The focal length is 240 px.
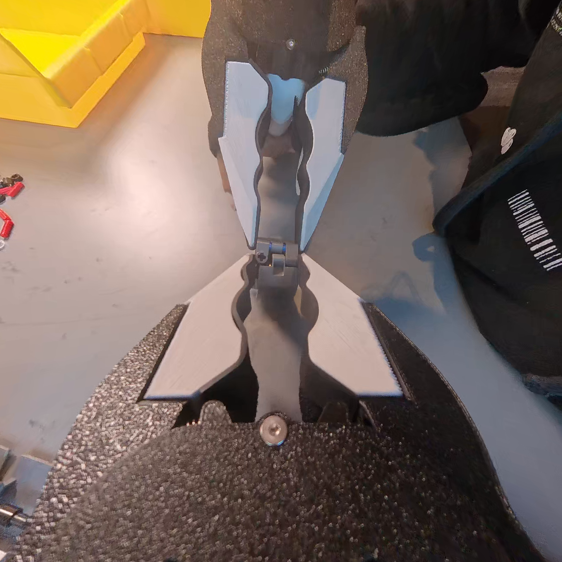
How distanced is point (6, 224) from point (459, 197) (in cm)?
37.5

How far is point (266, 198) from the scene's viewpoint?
0.738 feet

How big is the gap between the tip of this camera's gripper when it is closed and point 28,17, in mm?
532

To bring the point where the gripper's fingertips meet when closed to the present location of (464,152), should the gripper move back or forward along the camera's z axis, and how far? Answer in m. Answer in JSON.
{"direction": "forward", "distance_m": 0.096}

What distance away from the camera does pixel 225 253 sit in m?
0.20

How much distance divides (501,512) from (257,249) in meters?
0.13

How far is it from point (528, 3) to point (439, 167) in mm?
119

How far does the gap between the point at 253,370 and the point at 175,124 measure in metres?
0.28

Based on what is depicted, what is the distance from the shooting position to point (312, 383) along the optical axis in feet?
0.24

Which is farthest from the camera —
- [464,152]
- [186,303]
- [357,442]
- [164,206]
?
[464,152]

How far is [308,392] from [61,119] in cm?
36.6

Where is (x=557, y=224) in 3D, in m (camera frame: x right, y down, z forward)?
(0.153, -0.031, 0.131)

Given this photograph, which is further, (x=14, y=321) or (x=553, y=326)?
(x=14, y=321)

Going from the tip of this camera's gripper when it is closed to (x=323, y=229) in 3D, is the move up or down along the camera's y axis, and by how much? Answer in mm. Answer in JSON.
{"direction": "up", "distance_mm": 32}

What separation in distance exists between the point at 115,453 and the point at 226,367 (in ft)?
0.10

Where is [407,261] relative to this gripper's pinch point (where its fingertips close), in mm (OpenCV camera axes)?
(106, -2, 45)

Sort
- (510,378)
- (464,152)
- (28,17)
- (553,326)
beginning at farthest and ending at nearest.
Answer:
1. (28,17)
2. (464,152)
3. (510,378)
4. (553,326)

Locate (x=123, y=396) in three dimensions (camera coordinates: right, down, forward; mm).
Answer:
(-42, 30, 62)

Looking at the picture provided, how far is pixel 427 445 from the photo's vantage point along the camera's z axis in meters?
0.05

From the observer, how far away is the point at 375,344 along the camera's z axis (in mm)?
78

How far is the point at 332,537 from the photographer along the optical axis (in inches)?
1.52

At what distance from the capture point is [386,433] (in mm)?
55

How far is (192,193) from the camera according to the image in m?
0.23

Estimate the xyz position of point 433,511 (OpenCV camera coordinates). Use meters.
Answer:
(0.027, 0.040, 0.041)

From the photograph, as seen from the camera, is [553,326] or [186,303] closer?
[186,303]

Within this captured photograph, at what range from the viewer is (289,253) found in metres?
0.14

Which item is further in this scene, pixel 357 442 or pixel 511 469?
pixel 511 469
